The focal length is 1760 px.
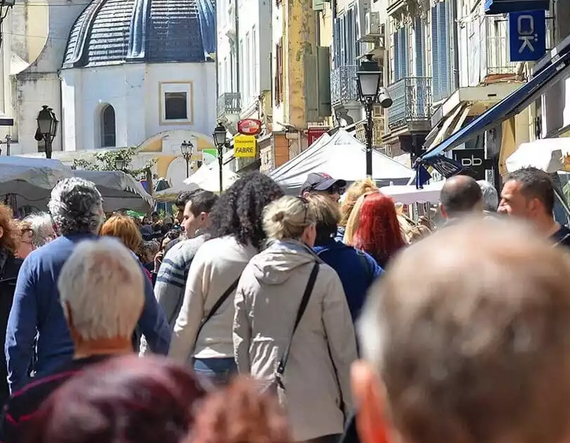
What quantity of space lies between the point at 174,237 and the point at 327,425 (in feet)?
67.3

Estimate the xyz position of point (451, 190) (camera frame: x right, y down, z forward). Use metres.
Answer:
(0.80, -0.15, 8.50)

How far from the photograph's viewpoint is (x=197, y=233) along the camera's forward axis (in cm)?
1224

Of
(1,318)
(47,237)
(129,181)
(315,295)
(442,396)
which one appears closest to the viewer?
(442,396)

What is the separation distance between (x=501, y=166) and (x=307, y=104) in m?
27.2

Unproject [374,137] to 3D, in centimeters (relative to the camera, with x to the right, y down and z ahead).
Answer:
(230, -214, 4505)

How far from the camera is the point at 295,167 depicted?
1015 inches

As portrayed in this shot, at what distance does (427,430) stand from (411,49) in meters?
39.5

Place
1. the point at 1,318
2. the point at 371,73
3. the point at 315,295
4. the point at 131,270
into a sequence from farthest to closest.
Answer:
the point at 371,73 > the point at 1,318 > the point at 315,295 > the point at 131,270

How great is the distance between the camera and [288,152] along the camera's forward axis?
61.4 meters

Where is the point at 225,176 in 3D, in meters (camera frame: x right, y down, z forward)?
(-2.02, -1.54, 60.01)

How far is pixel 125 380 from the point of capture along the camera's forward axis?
8.94 feet

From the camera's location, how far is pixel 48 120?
33.2 metres

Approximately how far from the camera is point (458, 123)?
32.0m

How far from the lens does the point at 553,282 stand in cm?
195

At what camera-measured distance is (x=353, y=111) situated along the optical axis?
1897 inches

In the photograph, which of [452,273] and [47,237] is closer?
[452,273]

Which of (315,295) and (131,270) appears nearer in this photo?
(131,270)

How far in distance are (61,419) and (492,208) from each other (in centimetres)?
973

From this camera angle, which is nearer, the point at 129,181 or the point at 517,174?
the point at 517,174

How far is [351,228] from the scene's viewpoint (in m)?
8.69

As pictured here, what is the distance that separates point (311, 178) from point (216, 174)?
22.4 meters

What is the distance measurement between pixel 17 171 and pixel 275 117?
130ft
